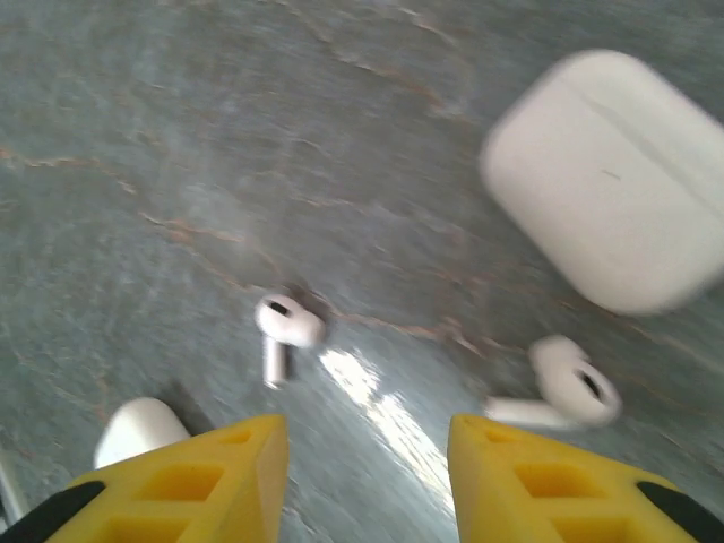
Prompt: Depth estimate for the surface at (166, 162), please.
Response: It's about 195 mm away.

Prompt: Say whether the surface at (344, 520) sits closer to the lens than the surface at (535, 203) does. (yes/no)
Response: No.

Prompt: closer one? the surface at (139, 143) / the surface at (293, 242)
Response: The surface at (293, 242) is closer to the camera.

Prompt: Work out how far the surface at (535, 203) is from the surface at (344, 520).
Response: Roughly 120 mm in a straight line.

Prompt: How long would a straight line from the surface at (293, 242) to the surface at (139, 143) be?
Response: ~102 mm

